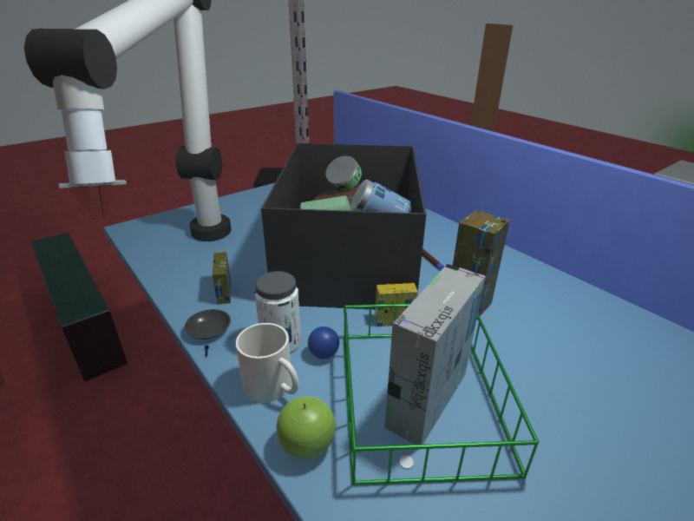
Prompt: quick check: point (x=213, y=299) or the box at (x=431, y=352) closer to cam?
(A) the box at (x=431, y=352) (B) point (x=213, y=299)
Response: A

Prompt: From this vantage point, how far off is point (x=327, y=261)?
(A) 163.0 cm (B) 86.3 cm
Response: B

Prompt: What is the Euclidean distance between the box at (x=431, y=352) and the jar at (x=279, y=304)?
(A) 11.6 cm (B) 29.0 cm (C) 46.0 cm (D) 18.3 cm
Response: B

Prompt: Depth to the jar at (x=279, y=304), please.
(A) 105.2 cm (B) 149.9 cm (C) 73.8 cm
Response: C

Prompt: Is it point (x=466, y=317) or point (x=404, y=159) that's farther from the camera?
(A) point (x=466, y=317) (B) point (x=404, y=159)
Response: B

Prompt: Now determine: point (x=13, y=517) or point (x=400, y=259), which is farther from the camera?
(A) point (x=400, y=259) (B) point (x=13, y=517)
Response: B

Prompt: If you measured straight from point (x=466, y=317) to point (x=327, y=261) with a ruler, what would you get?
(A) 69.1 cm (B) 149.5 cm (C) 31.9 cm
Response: C

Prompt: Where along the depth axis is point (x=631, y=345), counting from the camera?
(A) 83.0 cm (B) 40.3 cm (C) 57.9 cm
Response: A

